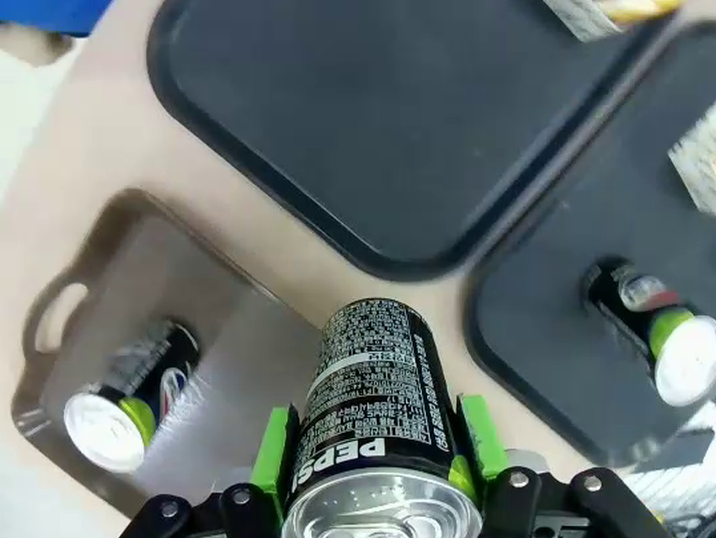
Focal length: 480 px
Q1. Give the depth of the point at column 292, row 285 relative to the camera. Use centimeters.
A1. 33.3 cm.

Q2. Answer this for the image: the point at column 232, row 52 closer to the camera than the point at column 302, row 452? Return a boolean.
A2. False

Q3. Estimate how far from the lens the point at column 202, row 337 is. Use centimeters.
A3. 34.3 cm.

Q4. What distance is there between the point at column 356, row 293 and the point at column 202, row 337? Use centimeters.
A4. 11.9 cm.

